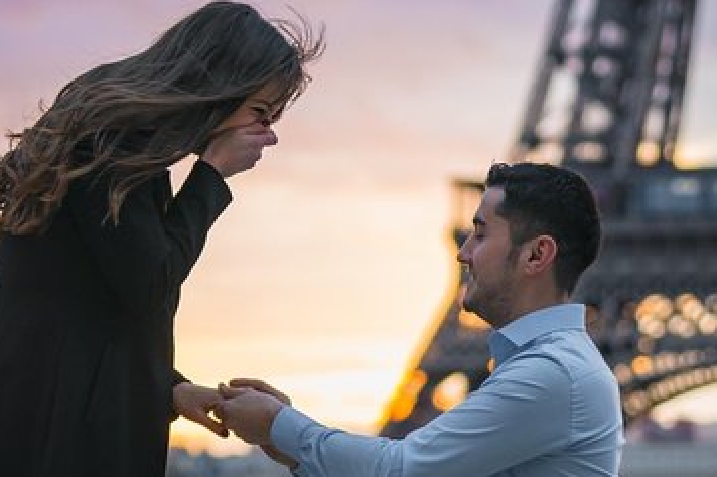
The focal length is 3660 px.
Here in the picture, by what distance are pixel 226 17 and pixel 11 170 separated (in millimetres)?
475

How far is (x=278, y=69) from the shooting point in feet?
21.3

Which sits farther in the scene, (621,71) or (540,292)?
(621,71)

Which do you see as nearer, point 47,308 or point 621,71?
point 47,308

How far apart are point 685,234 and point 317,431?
41867mm

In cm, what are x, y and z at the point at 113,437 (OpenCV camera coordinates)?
(-41, 34, 618)

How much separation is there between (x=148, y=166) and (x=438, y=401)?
4078 cm

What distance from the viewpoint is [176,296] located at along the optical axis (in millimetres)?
6364

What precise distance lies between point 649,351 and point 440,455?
41.9m

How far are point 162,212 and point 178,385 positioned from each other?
1.08 feet

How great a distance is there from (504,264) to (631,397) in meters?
42.7

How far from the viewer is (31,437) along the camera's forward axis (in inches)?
242

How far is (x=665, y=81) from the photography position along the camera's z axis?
162 feet

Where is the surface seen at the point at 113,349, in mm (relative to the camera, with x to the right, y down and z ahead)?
(-415, 188, 6225)

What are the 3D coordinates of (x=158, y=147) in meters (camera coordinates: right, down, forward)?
(-0.35, -0.16, 6.36)

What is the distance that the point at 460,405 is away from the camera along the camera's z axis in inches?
253

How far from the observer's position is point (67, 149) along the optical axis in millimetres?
6284

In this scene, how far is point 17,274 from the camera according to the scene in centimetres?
628

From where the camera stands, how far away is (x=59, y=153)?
20.6 ft

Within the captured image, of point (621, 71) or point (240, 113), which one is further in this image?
point (621, 71)

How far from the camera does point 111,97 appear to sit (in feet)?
20.8
